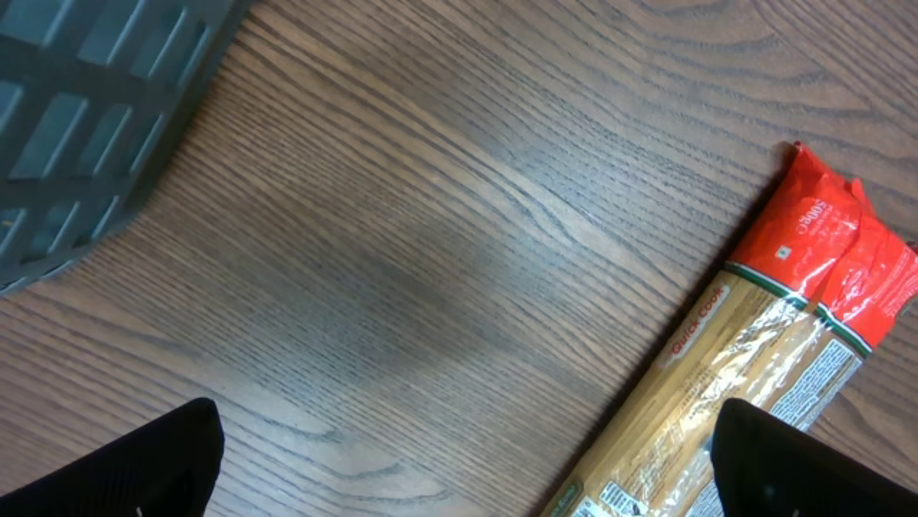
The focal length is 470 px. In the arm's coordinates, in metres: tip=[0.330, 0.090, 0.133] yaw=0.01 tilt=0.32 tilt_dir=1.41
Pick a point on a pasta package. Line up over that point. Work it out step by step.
Pasta package: at (811, 289)
Spot straight below the gripper: (443, 289)
Error right in the image ≈ 0.172 m
Error up in the image ≈ 0.005 m
Image right, in the arm's axes = (cos(yaw), sin(yaw)) = (cos(0.01), sin(0.01)) = (1.000, 0.010)
Image up, in the arm's axes = (-sin(yaw), cos(yaw)) = (-0.010, 1.000)
Move = error right · image right + error up · image up = 0.172 · (1.000, 0.010) + 0.005 · (-0.010, 1.000) = (0.172, 0.007) m
New position = tip + move = (0.330, 0.090) + (0.172, 0.007) = (0.502, 0.097) m
Length of the move = √(0.172² + 0.007²) = 0.172 m
Lined up before the move (within 0.02 m)? 0.172 ≥ 0.02, so no
